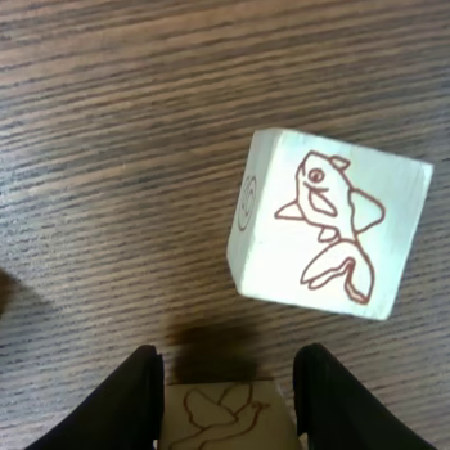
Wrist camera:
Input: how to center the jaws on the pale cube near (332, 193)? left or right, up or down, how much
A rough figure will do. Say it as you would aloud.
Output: Two centimetres right; four centimetres up
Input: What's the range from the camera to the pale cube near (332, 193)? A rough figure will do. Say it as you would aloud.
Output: Seven centimetres
